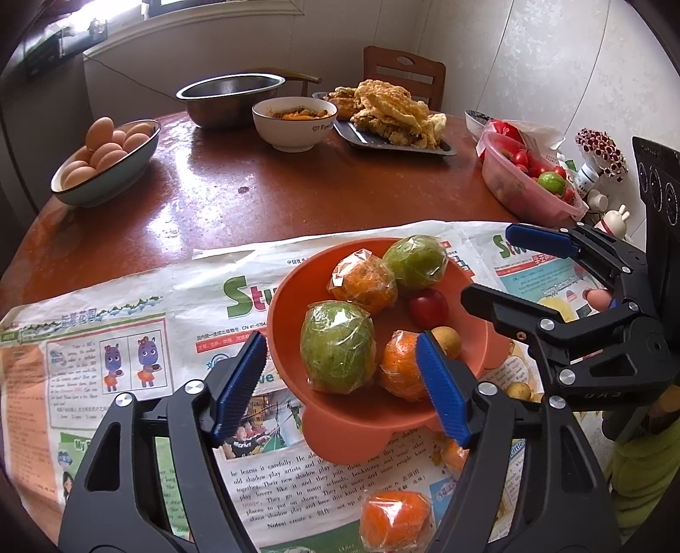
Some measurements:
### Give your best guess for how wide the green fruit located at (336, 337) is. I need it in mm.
41 millimetres

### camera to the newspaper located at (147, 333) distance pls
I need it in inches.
5.8 inches

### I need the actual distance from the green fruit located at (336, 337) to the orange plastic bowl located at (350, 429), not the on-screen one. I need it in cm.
5.0 centimetres

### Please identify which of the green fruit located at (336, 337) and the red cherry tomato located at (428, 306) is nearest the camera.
the green fruit

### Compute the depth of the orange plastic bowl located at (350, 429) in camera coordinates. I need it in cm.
11.8 centimetres

